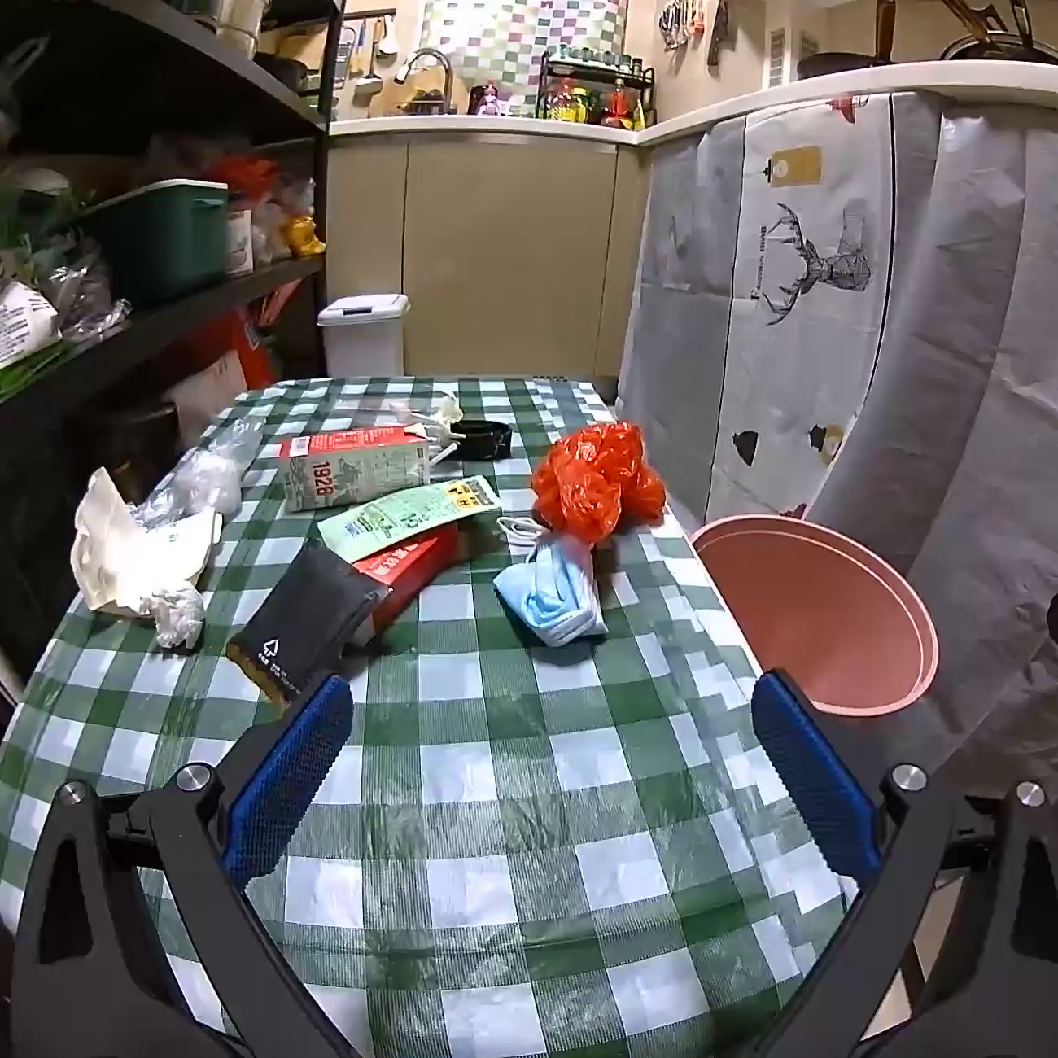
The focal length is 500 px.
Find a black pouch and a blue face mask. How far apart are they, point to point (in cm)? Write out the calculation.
Black pouch: at (293, 640), depth ≈ 23.1 cm
Blue face mask: at (551, 589), depth ≈ 27.9 cm
Offset across the image ≈ 13.6 cm
Depth offset = 27.9 - 23.1 = 4.8 cm
Total distance = √(offset across the image² + depth offset²) = √(13.6² + 4.8²) = 14.4 cm
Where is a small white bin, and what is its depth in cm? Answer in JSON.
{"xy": [365, 325], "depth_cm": 96.9}
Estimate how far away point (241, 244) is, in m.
0.593
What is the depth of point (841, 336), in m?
0.517
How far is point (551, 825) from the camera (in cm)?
18.3
